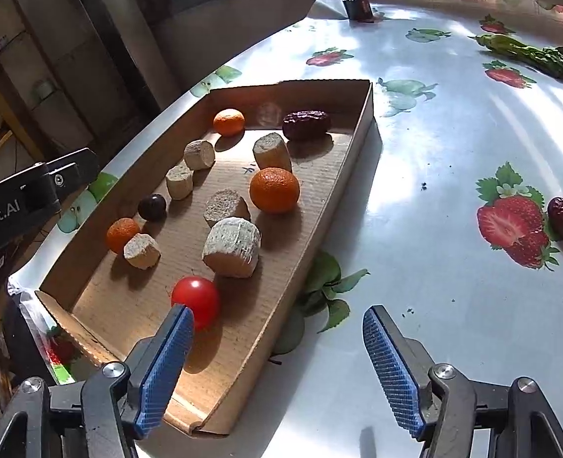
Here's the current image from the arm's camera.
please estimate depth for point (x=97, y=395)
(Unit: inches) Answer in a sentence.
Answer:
In this image, the depth of point (x=97, y=395) is roughly 2.4 in.
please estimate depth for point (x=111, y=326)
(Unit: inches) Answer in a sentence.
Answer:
In this image, the depth of point (x=111, y=326) is roughly 7.9 in.
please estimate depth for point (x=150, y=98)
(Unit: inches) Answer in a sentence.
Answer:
In this image, the depth of point (x=150, y=98) is roughly 65.3 in.
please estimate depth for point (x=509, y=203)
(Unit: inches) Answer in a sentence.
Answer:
In this image, the depth of point (x=509, y=203) is roughly 6.8 in.
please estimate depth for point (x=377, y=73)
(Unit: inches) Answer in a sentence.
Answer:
In this image, the depth of point (x=377, y=73) is roughly 13.3 in.
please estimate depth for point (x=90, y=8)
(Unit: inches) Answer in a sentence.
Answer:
In this image, the depth of point (x=90, y=8) is roughly 45.5 in.
